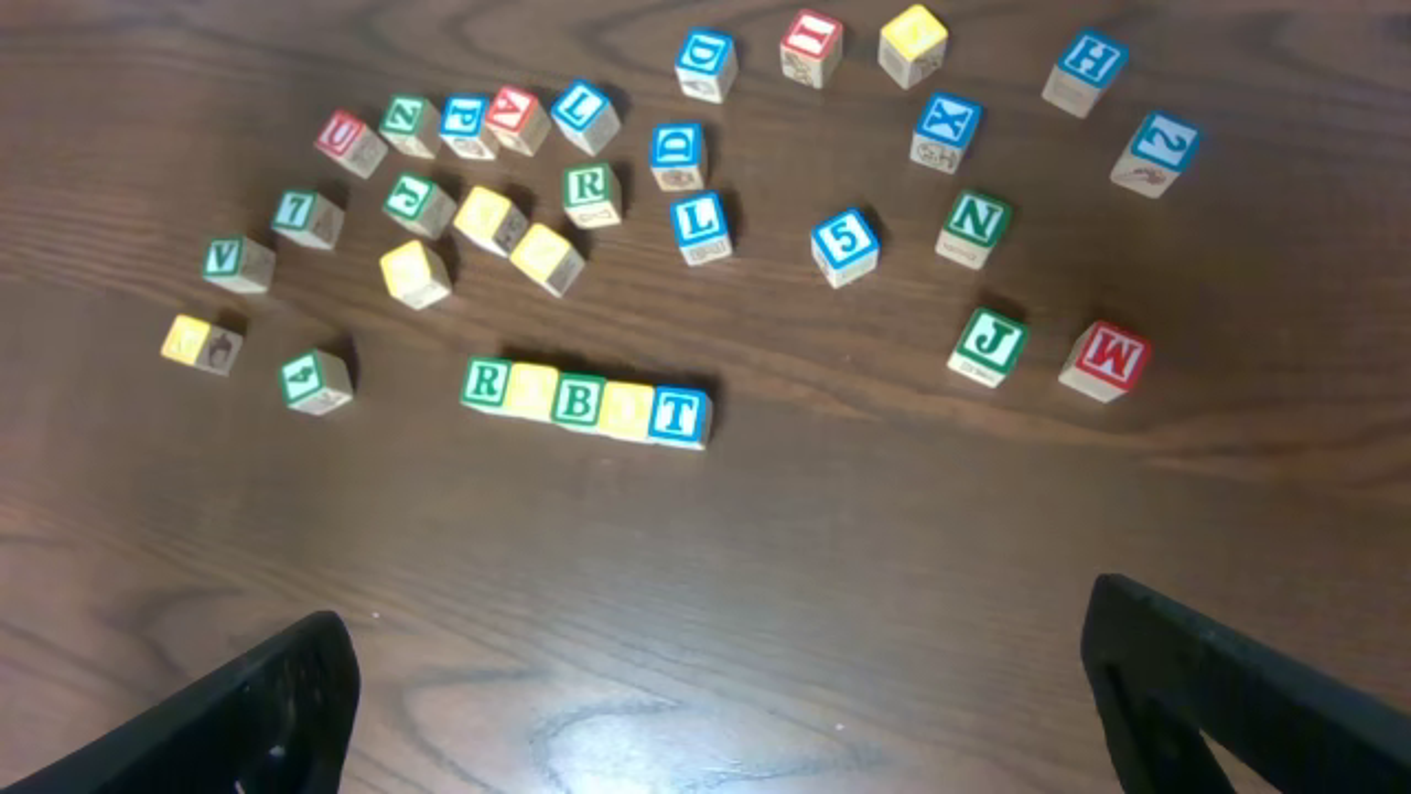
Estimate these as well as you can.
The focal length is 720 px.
Planning a pinch grasp: is the green-edged cube located at (x=993, y=340) narrower than the 2.8 in finger gap? Write 1 for yes and 0 for no.
=> 1
What depth would a depth sensor at the camera report for the green-edged cube located at (x=993, y=340)? Measure in inches. Round it. Digits only.
=> 15
Checking: how far is the blue-framed cube located at (x=845, y=241) from my camera right now? Measure in inches. Round it. Digits only.
=> 16
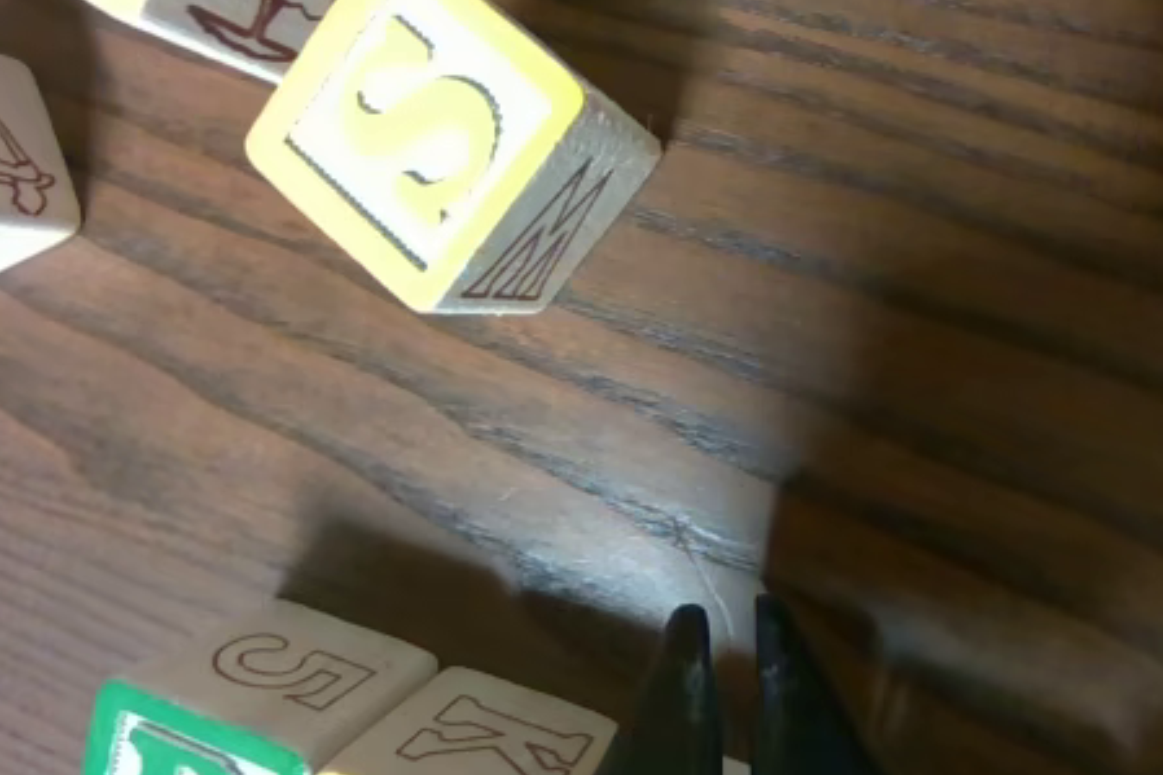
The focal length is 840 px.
Planning a pinch grasp: is the yellow cube located at (x=444, y=149) narrower than the 4 in finger gap? Write 1 for yes and 0 for no.
=> 1
What depth would a depth sensor at the camera report for the yellow cube located at (x=444, y=149)? Measure in inches. Round it. Digits only.
=> 3
